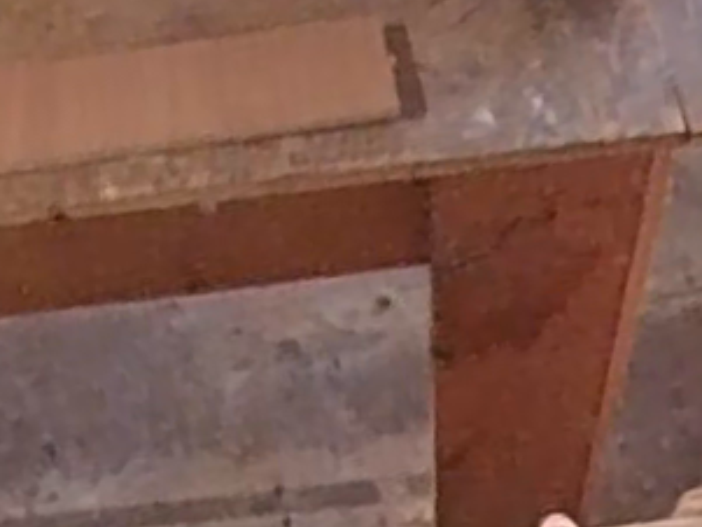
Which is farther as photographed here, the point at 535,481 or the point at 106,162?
the point at 535,481

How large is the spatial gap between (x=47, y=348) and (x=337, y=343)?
0.33 m

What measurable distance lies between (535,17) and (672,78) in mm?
93

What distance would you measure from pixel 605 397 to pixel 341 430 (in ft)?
1.32

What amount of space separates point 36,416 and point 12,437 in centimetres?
3.4

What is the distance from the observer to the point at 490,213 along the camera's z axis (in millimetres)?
936

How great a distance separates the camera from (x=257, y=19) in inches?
32.84

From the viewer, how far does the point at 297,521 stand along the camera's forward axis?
1.38 meters

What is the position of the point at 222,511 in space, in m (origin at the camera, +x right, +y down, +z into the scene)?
(-0.133, 0.256, 1.394)

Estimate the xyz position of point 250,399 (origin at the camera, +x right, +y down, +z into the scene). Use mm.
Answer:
(-109, 147, 1457)

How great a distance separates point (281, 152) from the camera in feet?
2.55

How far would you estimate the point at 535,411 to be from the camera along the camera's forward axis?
3.739 feet

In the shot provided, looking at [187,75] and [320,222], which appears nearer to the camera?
[187,75]

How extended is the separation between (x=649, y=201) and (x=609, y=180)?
0.105 ft

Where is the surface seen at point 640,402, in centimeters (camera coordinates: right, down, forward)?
(31.6, 15.1, 149.9)

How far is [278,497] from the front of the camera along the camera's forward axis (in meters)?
1.40

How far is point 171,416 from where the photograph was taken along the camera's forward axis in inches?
56.69

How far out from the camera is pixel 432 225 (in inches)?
36.90

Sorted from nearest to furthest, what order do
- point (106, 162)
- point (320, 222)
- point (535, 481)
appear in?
1. point (106, 162)
2. point (320, 222)
3. point (535, 481)

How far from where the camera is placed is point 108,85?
0.80 meters

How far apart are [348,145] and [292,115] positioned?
0.04m

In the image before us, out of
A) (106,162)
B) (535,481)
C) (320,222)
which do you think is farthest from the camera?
(535,481)

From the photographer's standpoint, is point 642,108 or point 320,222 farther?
point 320,222
